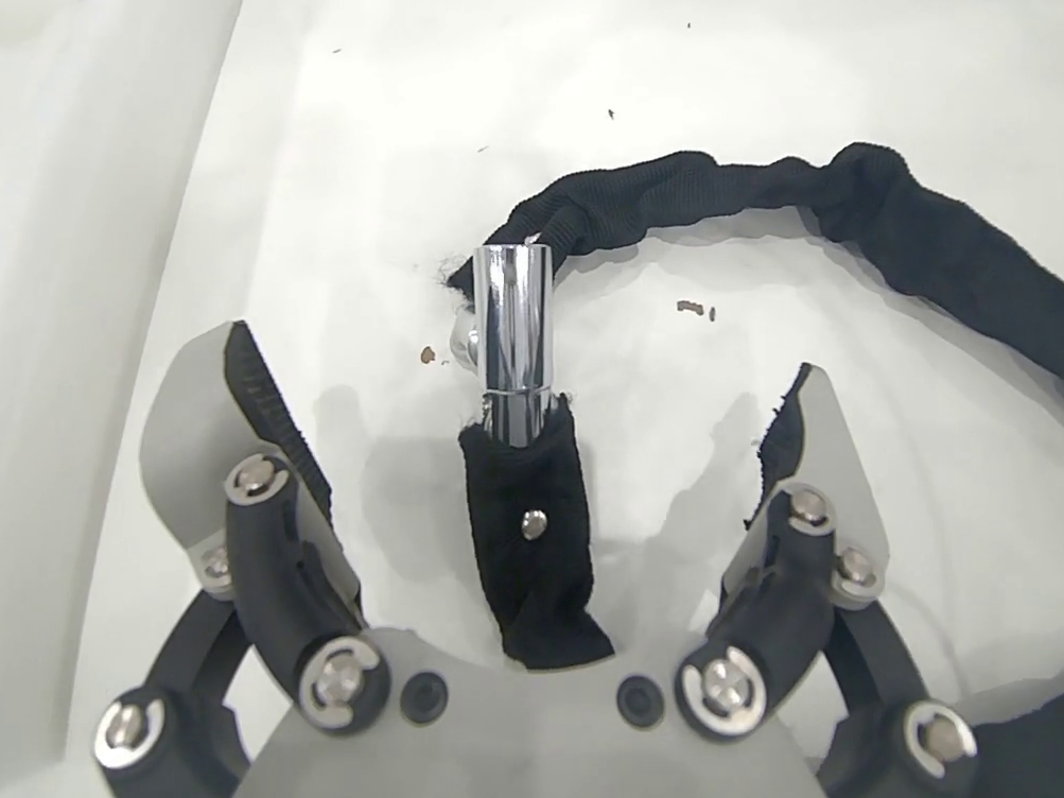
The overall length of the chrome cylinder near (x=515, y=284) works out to 1.8 inches.
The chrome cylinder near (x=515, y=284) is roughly 0.7 inches across.
